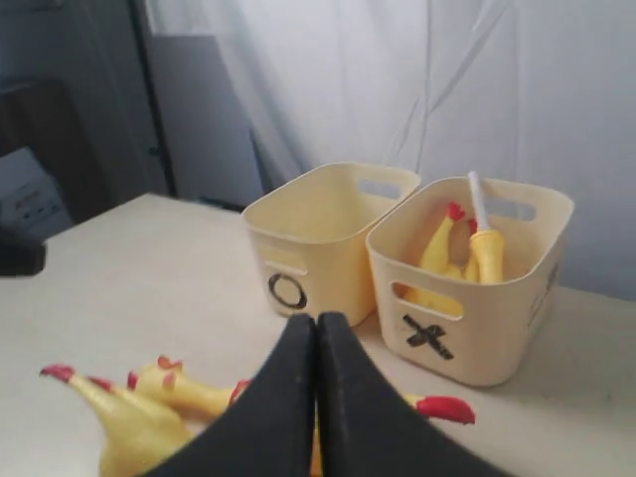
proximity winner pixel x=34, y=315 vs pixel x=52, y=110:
pixel x=34, y=315
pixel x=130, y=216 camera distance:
42.5 inches
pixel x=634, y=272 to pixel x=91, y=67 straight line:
60.4 inches
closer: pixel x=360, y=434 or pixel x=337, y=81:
pixel x=360, y=434
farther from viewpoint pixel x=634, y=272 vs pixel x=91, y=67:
pixel x=91, y=67
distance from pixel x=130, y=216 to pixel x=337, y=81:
21.2 inches
